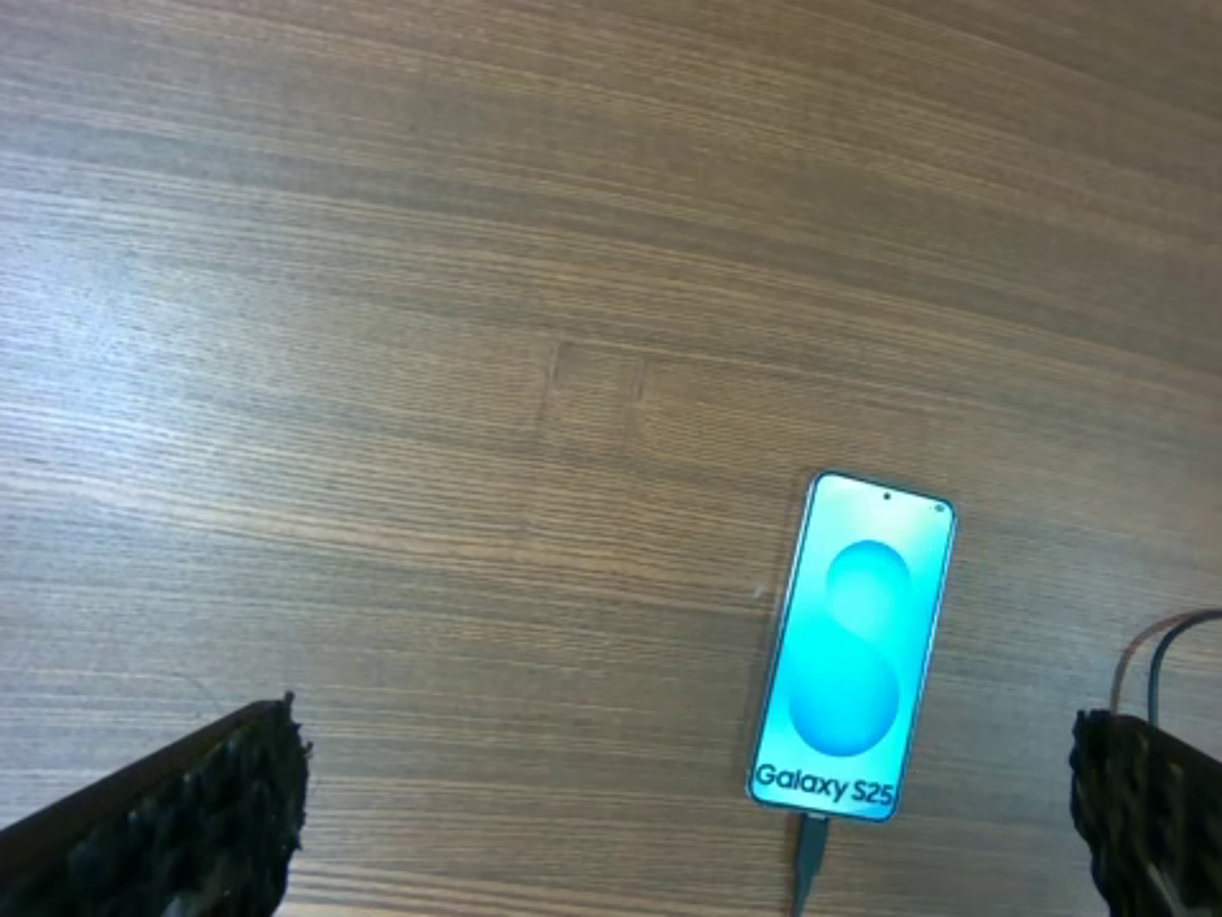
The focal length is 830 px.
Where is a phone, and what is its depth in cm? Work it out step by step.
Location: (874, 533)
Edges: (818, 810), (888, 487)
Span in the image = √((888 − 818)² + (810 − 487)²) = 330 px
Real span ≈ 14.4 cm
Distance from the camera = focal length × real span / span in the image = 830 × 14.4 / 330 = 36.2 cm
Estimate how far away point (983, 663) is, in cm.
38.6
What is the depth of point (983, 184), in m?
0.399
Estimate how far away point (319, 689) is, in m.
0.323
